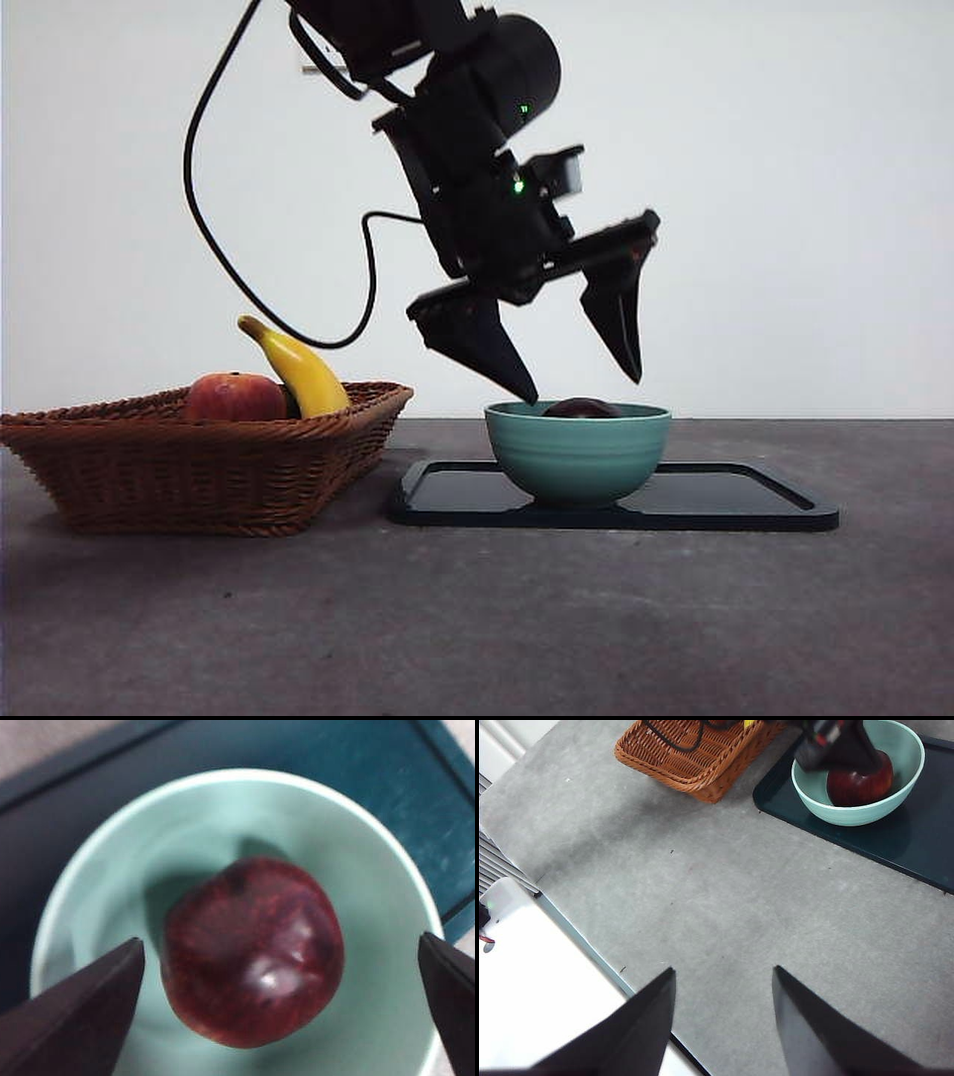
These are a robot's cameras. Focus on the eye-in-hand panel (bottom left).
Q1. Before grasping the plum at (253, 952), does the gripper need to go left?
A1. Yes.

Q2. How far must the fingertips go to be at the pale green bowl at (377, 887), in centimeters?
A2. 5.4 cm.

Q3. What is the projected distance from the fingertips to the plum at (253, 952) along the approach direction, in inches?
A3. 0.4 in.

